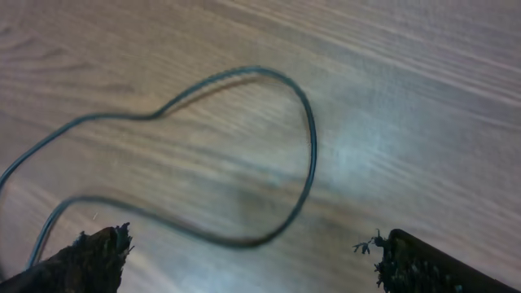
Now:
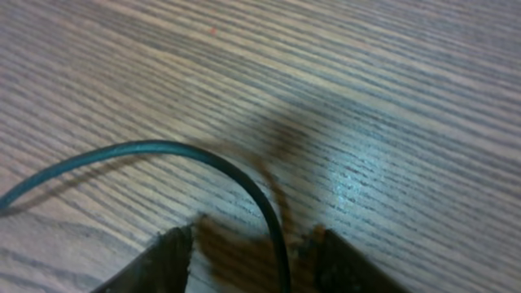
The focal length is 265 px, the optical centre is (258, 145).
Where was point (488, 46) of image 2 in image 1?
[431, 20]
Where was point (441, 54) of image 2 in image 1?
[404, 24]
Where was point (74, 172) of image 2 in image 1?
[196, 93]
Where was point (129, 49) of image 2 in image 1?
[222, 23]
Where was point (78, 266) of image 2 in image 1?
[199, 144]
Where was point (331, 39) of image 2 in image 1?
[341, 16]
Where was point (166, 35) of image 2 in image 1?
[244, 15]
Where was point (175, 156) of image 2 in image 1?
[251, 84]
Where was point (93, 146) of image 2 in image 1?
[203, 80]
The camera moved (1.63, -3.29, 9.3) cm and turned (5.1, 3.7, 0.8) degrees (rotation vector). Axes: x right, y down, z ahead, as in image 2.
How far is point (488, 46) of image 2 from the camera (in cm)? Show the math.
Match in image 1: (431, 20)
Lens distortion: small
With the camera's turn undone = (431, 20) rotated by (-5.1, -3.7, -0.8) degrees = (400, 50)
Parallax in x = 400 - 488 = -88 px
Pixels from centre = 400 - 258 = 142 px
Depth = (focal length * move right - pixels from centre * move ahead) / parallax = (265 * 1.63 - 142 * 9.3) / (-88) = (431.95 - 1320.6) / (-88) = -888.65 / (-88) = 10.1 cm
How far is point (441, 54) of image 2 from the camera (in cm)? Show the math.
Match in image 1: (404, 24)
Lens distortion: small
With the camera's turn undone = (404, 24) rotated by (-5.1, -3.7, -0.8) degrees = (376, 53)
Parallax in x = 376 - 441 = -65 px
Pixels from centre = 376 - 258 = 118 px
Depth = (focal length * move right - pixels from centre * move ahead) / parallax = (265 * 1.63 - 118 * 9.3) / (-65) = (431.95 - 1097.4) / (-65) = -665.45 / (-65) = 10.2 cm
